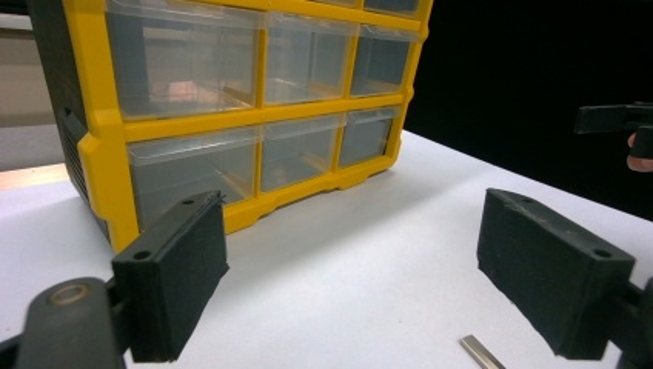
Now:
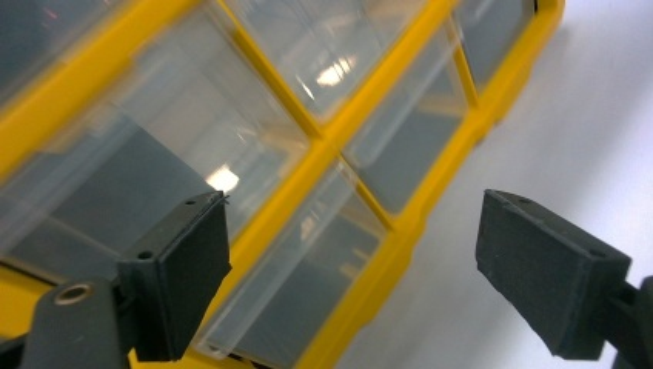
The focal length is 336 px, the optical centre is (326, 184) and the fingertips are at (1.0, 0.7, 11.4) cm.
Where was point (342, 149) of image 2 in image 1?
[265, 121]
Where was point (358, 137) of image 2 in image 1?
[276, 122]
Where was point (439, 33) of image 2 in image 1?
[337, 114]
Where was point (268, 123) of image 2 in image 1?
[230, 89]
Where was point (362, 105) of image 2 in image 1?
[287, 112]
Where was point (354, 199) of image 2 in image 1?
[252, 150]
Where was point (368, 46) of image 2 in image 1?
[301, 96]
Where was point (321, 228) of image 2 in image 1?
[229, 146]
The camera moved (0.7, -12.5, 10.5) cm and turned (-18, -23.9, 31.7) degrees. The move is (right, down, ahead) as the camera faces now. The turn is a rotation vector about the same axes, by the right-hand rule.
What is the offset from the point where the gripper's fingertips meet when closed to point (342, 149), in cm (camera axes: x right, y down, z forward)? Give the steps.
Match in image 1: (265, 121)
Lens distortion: small
With the camera's turn undone = (265, 121) rotated by (18, 23.9, -31.7) degrees = (344, 14)
Shift in y = 14 − 149 = -135 px
Pixels from centre = 14 − 184 = -170 px
Depth = (focal length × move down − pixels from centre × move ahead) ÷ shift = (336 × (-12.5) − (-170) × 10.5) ÷ (-135) = (-4200 − (-1785)) ÷ (-135) = -2415 ÷ (-135) = 17.9 cm
Right of the camera = (x − centre x) × depth ÷ focal length = (342 − 326) × 17.9 ÷ 336 = 0.9 cm
Down from the camera = (y − centre y) × depth ÷ focal length = (149 − 184) × 17.9 ÷ 336 = -1.9 cm
Offset = (right, down, depth) − fingertips = (0.9, -1.9, 17.9) − (1.0, 0.7, 11.4) = (-0.1, -2.6, 6.5) cm
Would closing now pinch that exact spot? no
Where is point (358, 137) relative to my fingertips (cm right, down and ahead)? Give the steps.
Match in image 1: (276, 122)
Lens distortion: small
With the camera's turn undone = (276, 122) rotated by (18, 23.9, -31.7) degrees = (354, 7)
Shift in y = 7 − 137 = -130 px
Pixels from centre = 7 − 184 = -177 px
Depth = (focal length × move down − pixels from centre × move ahead) ÷ shift = (336 × (-12.5) − (-177) × 10.5) ÷ (-130) = (-4200 − (-1858.5)) ÷ (-130) = -2341.5 ÷ (-130) = 18.0 cm
Right of the camera = (x − centre x) × depth ÷ focal length = (358 − 326) × 18.0 ÷ 336 = 1.7 cm
Down from the camera = (y − centre y) × depth ÷ focal length = (137 − 184) × 18.0 ÷ 336 = -2.5 cm
Offset = (right, down, depth) − fingertips = (1.7, -2.5, 18.0) − (1.0, 0.7, 11.4) = (0.7, -3.2, 6.6) cm
Would closing now pinch that exact spot? no
